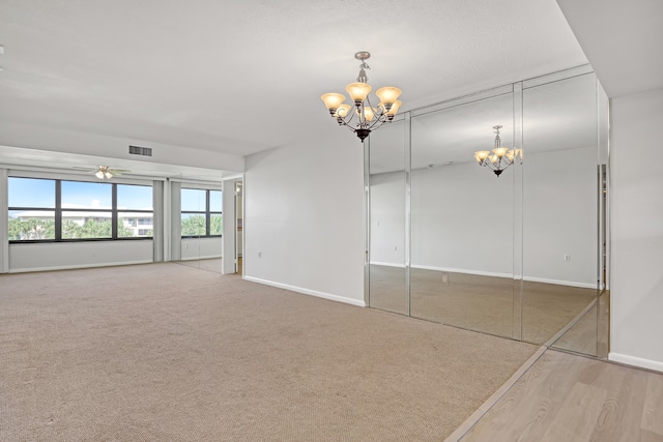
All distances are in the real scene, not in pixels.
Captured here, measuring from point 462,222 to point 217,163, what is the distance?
500 centimetres

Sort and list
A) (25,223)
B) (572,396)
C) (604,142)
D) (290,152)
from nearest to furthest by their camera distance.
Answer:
(572,396)
(604,142)
(290,152)
(25,223)

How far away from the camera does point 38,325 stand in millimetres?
4230

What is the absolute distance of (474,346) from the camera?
141 inches

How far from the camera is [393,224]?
16.1 ft

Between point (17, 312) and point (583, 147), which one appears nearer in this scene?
point (583, 147)

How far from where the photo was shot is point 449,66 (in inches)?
131

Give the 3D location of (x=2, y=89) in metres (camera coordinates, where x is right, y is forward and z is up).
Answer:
(-3.54, 3.85, 1.42)

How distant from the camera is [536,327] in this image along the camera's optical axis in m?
3.76

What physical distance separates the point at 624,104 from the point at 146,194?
10540 mm

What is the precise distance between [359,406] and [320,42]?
8.99 ft

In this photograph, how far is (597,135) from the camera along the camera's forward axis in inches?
129

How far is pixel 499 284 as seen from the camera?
396cm

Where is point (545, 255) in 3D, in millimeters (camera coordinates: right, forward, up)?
(2181, 3645, -349)

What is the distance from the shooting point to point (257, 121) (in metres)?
5.12

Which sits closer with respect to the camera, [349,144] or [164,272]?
[349,144]

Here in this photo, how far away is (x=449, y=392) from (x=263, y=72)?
3.20 m

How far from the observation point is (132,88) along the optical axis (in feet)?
12.6

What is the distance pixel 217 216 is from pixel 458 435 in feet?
29.7

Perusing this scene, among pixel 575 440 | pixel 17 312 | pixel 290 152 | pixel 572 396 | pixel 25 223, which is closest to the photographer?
pixel 575 440

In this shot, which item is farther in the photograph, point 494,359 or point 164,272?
point 164,272

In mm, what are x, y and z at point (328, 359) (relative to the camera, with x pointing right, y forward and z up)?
(-24, 3244, -1260)

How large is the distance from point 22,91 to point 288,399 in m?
4.31
